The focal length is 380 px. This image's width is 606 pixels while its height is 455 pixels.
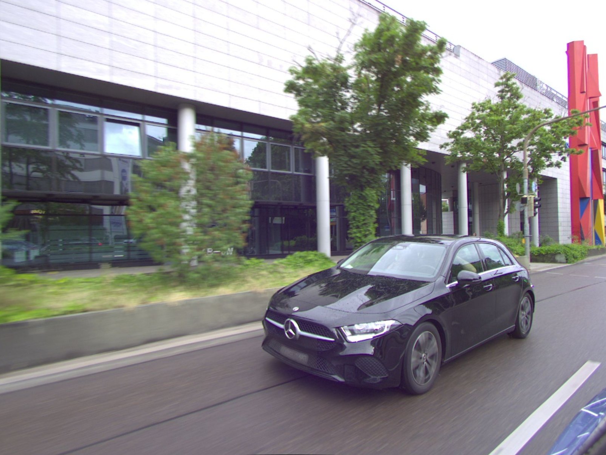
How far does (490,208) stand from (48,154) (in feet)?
153

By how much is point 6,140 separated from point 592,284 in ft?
59.4

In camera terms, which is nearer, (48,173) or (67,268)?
(48,173)

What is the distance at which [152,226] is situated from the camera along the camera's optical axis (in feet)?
21.9

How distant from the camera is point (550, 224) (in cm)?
4287

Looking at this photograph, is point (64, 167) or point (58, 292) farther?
point (64, 167)

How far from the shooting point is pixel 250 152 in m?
20.8

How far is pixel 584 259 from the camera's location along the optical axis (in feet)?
60.5

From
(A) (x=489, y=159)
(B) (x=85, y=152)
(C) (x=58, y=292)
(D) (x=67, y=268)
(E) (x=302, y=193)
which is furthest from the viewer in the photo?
(A) (x=489, y=159)

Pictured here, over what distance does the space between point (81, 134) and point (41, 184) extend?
7.34 ft

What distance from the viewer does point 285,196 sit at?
18.9 meters

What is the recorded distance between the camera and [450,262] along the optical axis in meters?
4.27

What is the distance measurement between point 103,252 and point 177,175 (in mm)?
10936

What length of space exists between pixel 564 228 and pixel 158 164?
46592 millimetres

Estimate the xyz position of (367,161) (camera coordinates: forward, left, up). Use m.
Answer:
(11.49, -1.96, 1.92)

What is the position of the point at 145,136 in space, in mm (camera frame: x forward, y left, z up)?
(14557, 6179, 3436)

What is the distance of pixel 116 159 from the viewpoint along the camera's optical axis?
45.6ft

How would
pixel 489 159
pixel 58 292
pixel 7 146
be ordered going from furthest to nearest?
pixel 489 159
pixel 7 146
pixel 58 292

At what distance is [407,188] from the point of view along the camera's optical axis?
79.9 ft

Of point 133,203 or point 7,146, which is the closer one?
point 133,203

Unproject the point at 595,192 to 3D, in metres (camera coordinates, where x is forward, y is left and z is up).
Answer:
(32.30, -24.52, 2.85)

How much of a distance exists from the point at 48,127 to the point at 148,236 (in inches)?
359

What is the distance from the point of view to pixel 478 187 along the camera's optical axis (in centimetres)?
4350
